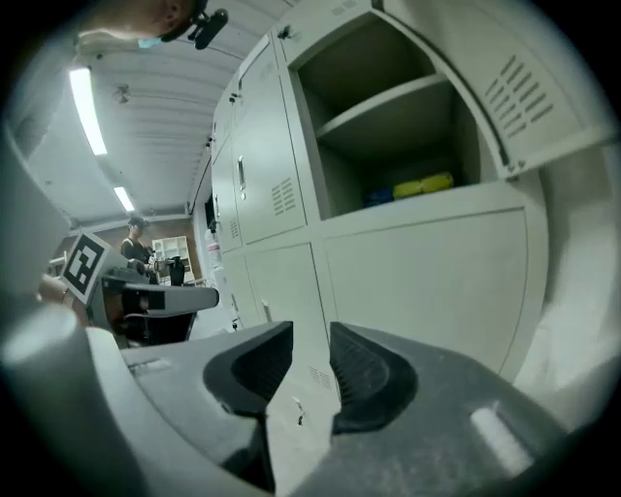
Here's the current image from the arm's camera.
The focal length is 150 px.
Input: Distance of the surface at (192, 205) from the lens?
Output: 340.6 cm
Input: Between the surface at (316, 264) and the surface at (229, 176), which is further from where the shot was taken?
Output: the surface at (229, 176)
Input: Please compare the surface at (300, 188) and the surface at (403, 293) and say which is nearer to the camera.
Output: the surface at (403, 293)
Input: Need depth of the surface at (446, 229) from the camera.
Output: 12.4 cm
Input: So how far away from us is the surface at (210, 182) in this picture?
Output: 267.0 cm
